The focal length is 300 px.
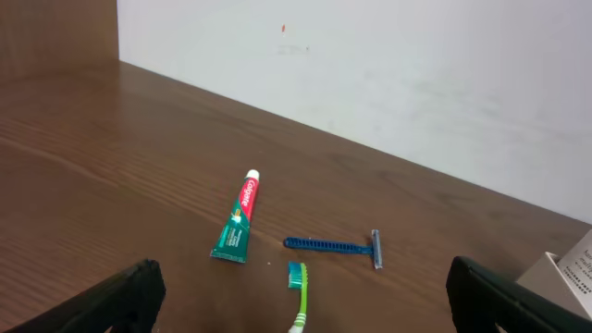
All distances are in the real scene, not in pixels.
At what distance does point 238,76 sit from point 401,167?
1.233 feet

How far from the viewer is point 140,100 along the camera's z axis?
1.766 ft

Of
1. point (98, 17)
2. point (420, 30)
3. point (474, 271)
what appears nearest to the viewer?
point (474, 271)

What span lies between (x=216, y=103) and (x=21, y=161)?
335 millimetres

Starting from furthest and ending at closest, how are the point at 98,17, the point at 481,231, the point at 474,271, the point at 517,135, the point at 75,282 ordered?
the point at 98,17, the point at 517,135, the point at 481,231, the point at 75,282, the point at 474,271

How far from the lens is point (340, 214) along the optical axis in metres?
0.41

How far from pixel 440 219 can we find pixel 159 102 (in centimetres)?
52.3

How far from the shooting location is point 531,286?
0.943 ft

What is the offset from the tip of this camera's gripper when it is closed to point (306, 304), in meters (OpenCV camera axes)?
(0.008, 0.091, 0.177)

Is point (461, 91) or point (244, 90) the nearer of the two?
point (461, 91)

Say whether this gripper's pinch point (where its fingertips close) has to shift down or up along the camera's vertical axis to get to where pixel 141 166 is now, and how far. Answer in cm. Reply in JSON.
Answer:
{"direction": "up", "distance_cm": 3.4}

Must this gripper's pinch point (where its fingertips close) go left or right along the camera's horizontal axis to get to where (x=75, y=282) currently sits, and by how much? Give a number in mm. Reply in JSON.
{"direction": "left", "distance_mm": 179}

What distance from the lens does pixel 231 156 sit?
45.6 centimetres

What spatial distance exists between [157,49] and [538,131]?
759 millimetres

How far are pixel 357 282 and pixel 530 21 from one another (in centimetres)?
48.1

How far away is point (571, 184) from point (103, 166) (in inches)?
30.64

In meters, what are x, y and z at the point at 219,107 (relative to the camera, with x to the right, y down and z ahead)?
(-0.155, -0.118, 0.593)

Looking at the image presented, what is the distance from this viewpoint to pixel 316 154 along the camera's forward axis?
535mm

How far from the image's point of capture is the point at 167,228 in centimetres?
31.0

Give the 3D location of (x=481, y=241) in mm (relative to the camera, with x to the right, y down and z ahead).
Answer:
(269, 109, 438)

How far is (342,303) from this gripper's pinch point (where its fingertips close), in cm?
22.1

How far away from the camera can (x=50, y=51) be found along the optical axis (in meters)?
0.53

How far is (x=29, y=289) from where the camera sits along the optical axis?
0.23 metres

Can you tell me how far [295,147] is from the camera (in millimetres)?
535

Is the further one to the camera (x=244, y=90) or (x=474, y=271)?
(x=244, y=90)

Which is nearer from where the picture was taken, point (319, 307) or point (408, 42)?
point (319, 307)

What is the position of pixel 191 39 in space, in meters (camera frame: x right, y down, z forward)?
(-0.216, -0.260, 0.605)
